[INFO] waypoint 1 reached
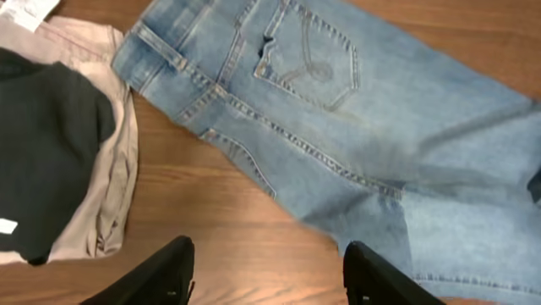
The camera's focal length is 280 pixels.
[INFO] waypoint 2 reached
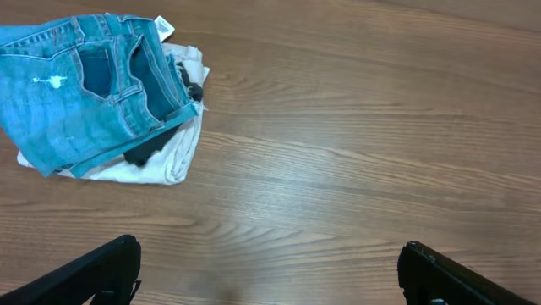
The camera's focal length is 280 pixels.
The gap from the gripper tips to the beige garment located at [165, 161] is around 39.1 centimeters.
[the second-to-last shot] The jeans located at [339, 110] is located 31.0 centimeters from the end effector's fingertips.
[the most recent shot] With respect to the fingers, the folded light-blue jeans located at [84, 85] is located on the left.
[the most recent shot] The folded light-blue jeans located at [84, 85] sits 39.1 centimeters from the camera.
